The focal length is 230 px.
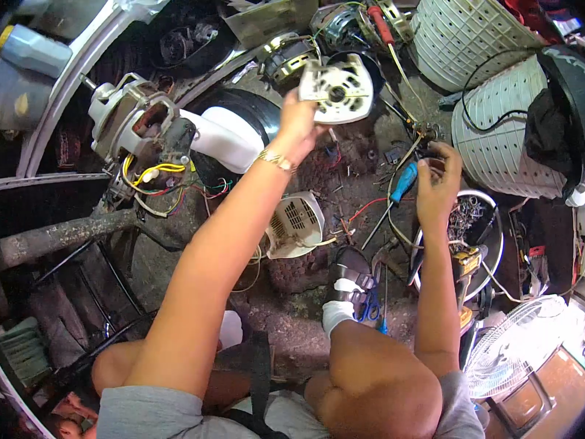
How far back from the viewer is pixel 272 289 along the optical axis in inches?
23.93

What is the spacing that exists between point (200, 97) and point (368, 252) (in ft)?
2.121

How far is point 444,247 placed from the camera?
0.281 meters

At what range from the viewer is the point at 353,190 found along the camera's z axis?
1.738ft

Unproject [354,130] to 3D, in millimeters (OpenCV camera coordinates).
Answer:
(154, -221, 518)

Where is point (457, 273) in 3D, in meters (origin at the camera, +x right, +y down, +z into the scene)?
(0.349, 0.115, 0.376)

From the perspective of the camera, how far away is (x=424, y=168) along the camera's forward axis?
287 mm

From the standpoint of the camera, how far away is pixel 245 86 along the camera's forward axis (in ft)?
1.745

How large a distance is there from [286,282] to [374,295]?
0.807ft

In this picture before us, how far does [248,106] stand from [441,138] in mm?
469

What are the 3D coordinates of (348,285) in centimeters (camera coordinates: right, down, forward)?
(13.5, 15.9, 51.5)

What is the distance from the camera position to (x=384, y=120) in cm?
49.6

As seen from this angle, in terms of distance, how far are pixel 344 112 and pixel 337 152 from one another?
19.5 centimetres

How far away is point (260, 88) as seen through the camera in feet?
1.734

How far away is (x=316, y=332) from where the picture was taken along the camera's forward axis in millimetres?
617

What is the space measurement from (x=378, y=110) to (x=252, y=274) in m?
0.546

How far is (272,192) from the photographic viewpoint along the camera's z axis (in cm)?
29.3
